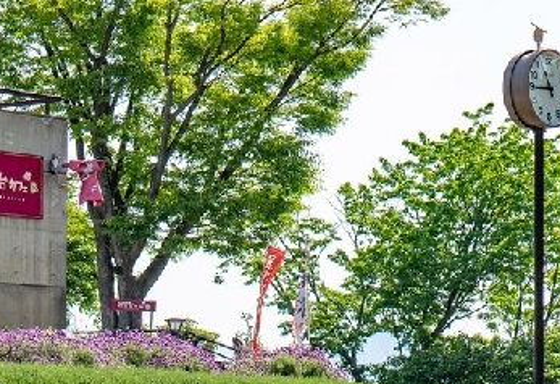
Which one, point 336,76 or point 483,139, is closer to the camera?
point 336,76

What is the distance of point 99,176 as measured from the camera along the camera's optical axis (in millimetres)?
38665

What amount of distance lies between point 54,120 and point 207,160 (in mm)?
8735

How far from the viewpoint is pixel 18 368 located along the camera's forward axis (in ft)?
69.5

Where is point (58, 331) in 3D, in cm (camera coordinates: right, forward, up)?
(-365, 2690, -230)

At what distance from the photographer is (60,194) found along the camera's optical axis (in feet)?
98.8

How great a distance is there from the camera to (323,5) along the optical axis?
37761 millimetres

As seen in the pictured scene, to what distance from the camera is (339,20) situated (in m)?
37.8

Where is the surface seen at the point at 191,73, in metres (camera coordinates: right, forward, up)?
(-2.13, 39.52, 2.84)

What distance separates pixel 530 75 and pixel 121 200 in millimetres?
25370

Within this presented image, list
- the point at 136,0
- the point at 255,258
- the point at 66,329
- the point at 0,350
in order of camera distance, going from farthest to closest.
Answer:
the point at 255,258 > the point at 136,0 > the point at 66,329 > the point at 0,350

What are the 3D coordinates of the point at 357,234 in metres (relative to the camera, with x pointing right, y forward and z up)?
(2.34, 49.89, -1.30)

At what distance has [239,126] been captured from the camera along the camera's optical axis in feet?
127

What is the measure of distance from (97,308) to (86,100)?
12647 mm

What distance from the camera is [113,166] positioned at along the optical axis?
3929 cm

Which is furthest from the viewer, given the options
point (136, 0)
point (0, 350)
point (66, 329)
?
point (136, 0)

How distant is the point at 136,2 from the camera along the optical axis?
123 feet

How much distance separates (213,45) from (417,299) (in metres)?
11.6

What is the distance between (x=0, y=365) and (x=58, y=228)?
908cm

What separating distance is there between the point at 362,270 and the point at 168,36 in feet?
42.9

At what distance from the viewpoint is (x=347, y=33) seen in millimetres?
38512

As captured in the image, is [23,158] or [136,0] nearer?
[23,158]
